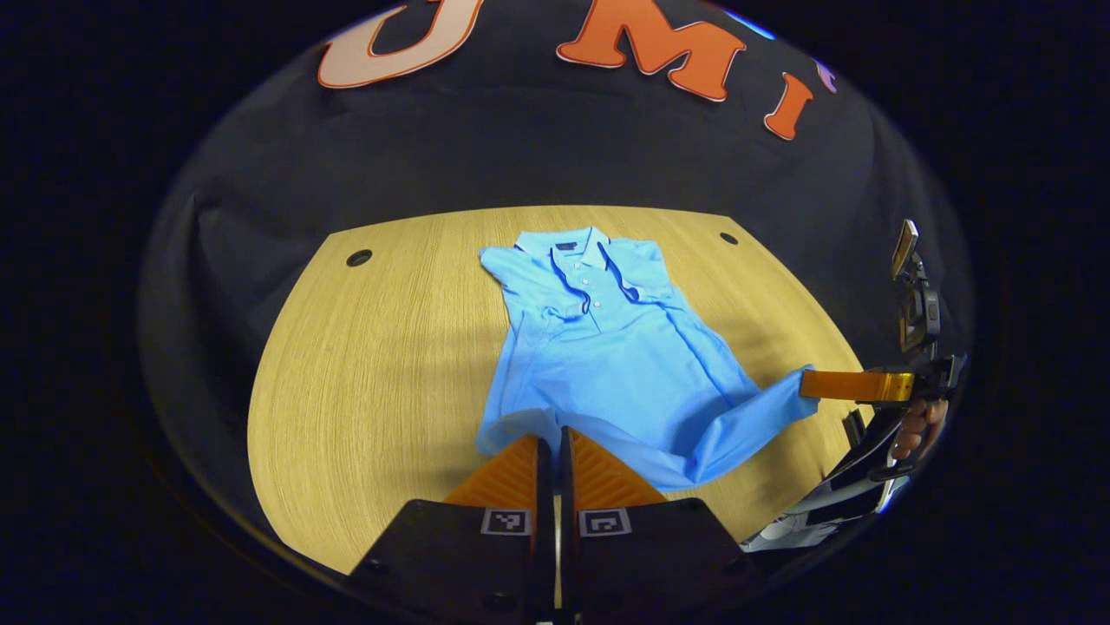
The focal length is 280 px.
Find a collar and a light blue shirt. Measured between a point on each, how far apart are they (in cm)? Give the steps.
Collar: pixel (541, 244), depth ≈ 48.2 cm
Light blue shirt: pixel (618, 370), depth ≈ 31.7 cm
Offset across the image ≈ 24.3 cm
Depth offset = 48.2 - 31.7 = 16.5 cm
Total distance = √(offset across the image² + depth offset²) = √(24.3² + 16.5²) = 29.4 cm
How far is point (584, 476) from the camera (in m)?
0.097
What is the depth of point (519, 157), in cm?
43.3
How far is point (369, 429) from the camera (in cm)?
23.8
